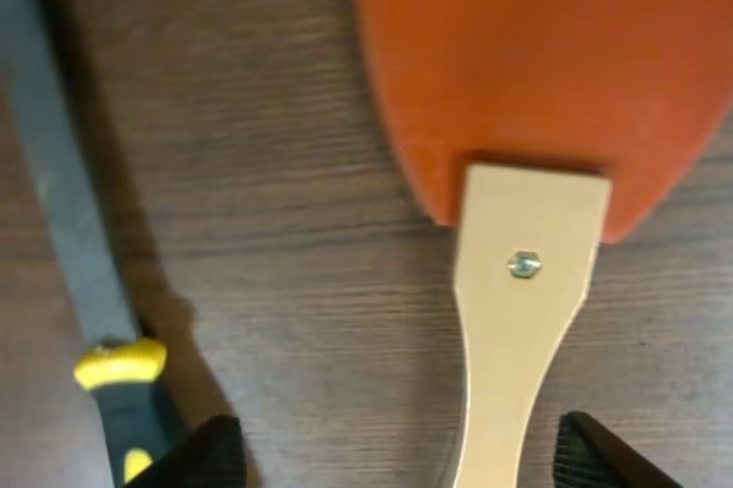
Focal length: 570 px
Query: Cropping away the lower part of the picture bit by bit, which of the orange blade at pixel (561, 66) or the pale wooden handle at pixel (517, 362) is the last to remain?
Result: the orange blade
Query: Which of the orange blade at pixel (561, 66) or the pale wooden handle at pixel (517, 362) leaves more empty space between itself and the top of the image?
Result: the pale wooden handle
